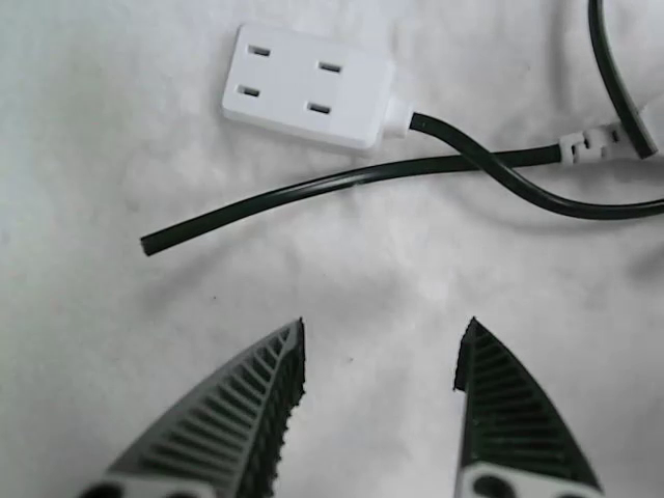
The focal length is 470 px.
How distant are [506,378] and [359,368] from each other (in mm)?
59

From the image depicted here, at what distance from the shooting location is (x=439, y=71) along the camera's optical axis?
148mm

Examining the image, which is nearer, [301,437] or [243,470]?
[243,470]

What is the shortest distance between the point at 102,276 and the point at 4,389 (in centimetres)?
5.9

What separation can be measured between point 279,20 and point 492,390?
130mm

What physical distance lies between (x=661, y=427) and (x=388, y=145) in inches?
4.63

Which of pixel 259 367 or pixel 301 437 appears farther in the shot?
pixel 301 437

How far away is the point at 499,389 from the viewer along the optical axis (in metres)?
0.098

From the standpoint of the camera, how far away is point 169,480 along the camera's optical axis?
75mm

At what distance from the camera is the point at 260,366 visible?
0.106 m

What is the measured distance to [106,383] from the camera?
16.7 cm

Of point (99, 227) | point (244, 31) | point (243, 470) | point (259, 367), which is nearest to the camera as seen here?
point (243, 470)

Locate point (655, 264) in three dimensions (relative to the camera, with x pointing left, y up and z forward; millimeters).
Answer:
(-95, -4, 138)

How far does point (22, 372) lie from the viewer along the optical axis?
173 mm

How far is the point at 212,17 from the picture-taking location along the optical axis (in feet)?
0.523

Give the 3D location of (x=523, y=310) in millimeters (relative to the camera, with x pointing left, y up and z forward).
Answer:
(-59, -19, 144)

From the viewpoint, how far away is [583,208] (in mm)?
133

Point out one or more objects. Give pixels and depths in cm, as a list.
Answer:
- worktop (94,156): 16.7 cm
- outlet socket (306,85): 13.4 cm
